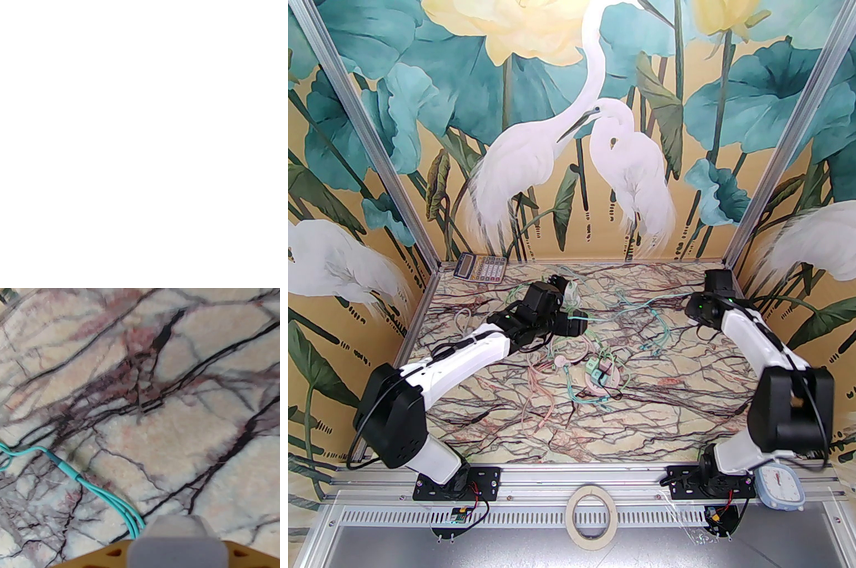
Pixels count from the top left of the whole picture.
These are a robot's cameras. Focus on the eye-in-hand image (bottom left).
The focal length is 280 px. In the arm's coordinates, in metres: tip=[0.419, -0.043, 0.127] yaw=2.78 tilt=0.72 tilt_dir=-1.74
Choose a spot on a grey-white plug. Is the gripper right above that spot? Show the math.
Grey-white plug: at (175, 532)
Where the gripper would land: (185, 532)
Error right in the picture ≈ -0.001 m
Error up in the picture ≈ 0.005 m
Picture right, in the arm's axes = (cos(yaw), sin(yaw)) = (cos(2.78), sin(2.78)) = (-0.935, 0.354)
Picture up, in the arm's axes = (-sin(yaw), cos(yaw)) = (-0.354, -0.935)
Move = error right · picture right + error up · picture up = -0.001 · (-0.935, 0.354) + 0.005 · (-0.354, -0.935) = (-0.001, -0.005) m
Goal = tip + move = (0.419, -0.043) + (-0.001, -0.005) = (0.418, -0.048) m
Distance to move = √((-0.001)² + (-0.005)²) = 0.005 m
Lined up (within 0.02 m)? 0.005 < 0.02, so yes
